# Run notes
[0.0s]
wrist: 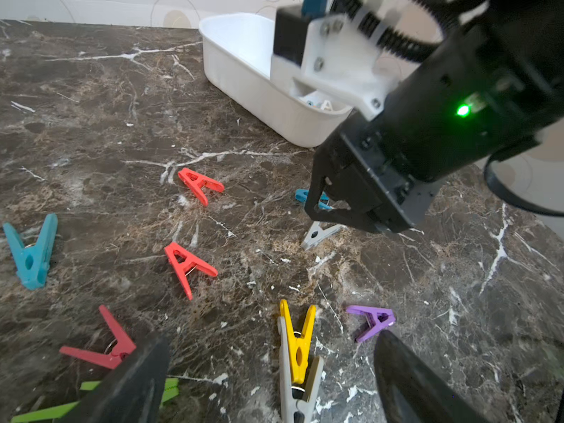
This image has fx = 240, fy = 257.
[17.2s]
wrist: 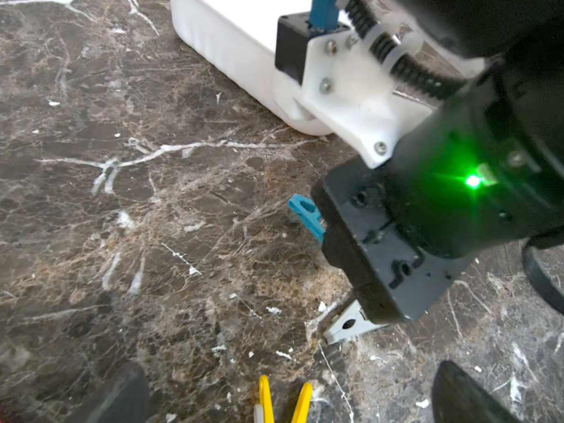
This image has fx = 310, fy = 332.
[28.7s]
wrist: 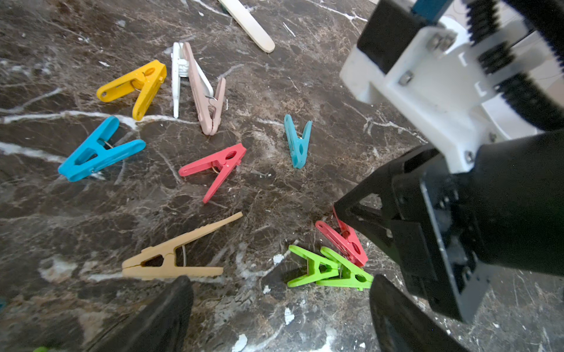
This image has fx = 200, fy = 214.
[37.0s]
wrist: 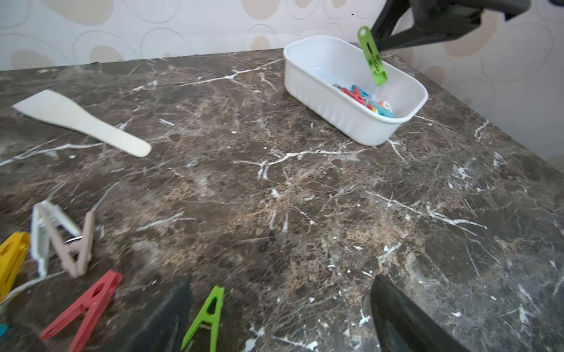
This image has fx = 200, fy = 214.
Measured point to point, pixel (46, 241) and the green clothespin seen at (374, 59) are 14.7 in apart.
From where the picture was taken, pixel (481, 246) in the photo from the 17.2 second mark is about 4.5 in away.
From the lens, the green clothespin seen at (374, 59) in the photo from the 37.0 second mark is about 8.2 in away.
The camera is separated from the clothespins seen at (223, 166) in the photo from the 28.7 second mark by 6.4 in.
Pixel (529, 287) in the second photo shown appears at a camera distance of 11.3 in.
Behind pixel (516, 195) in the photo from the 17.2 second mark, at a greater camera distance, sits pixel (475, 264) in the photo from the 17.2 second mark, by 7.6 in.
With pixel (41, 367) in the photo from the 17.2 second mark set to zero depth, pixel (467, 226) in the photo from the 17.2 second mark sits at -2.2 in.
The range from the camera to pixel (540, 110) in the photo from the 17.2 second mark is 3.2 in.
